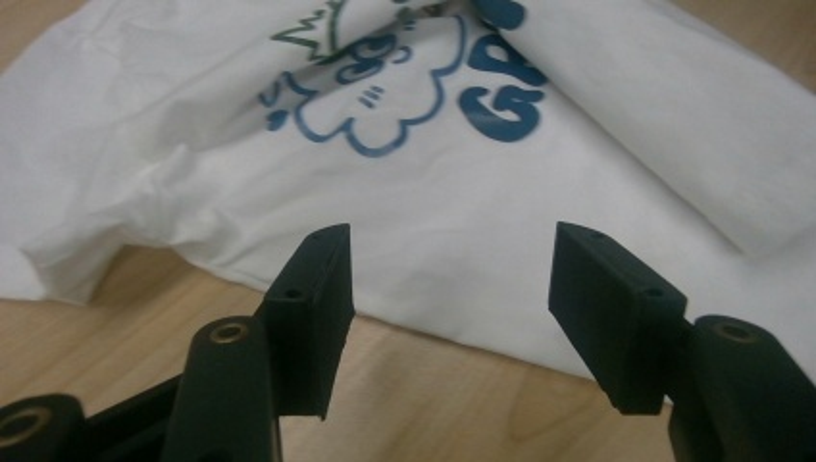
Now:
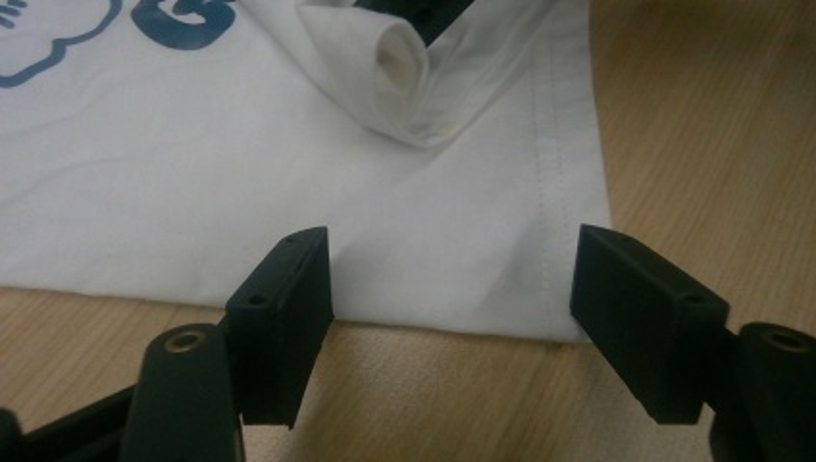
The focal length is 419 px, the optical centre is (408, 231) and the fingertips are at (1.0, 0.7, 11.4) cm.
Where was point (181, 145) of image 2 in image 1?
[514, 226]
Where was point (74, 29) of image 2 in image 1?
[411, 113]
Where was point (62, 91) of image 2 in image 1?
[413, 166]
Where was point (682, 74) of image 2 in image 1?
out of view
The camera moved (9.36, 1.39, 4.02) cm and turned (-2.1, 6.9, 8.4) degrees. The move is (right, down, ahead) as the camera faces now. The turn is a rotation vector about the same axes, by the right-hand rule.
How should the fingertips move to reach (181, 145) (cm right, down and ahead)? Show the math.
Same point in image 1: (514, 226)
Lens distortion: small
Corrected for the turn = (514, 226) rotated by (2.1, -6.9, -8.4) degrees = (459, 199)
Shift in x = 459 - 181 = 278 px
Pixels from centre = 459 - 408 = 51 px
Depth = (focal length × move right - pixels from centre × move ahead) / shift = (419 × 9.36 - 51 × 4.02) / 278 = (3921.84 - 205.02) / 278 = 3716.82 / 278 = 13.4 cm
Right of the camera = (x - centre x) × depth / focal length = (181 - 408) × 13.4 / 419 = -7.3 cm
Down from the camera = (y - centre y) × depth / focal length = (145 - 231) × 13.4 / 419 = -2.8 cm
Offset = (right, down, depth) - fingertips = (-7.3, -2.8, 13.4) - (1.0, 0.7, 11.4) = (-8.3, -3.5, 2.0) cm
Between the fingers? no
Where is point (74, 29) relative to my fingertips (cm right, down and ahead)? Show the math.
Same point in image 1: (411, 113)
Lens distortion: small
Corrected for the turn = (411, 113) rotated by (2.1, -6.9, -8.4) degrees = (341, 100)
Shift in x = 341 - 74 = 267 px
Pixels from centre = 341 - 408 = -67 px
Depth = (focal length × move right - pixels from centre × move ahead) / shift = (419 × 9.36 - (-67) × 4.02) / 267 = (3921.84 - (-269.34)) / 267 = 4191.18 / 267 = 15.7 cm
Right of the camera ≈ -12.7 cm
Down from the camera ≈ -7.6 cm
Offset = (right, down, depth) - fingertips = (-12.7, -7.6, 15.7) - (1.0, 0.7, 11.4) = (-13.7, -8.3, 4.3) cm
Between the fingers? no
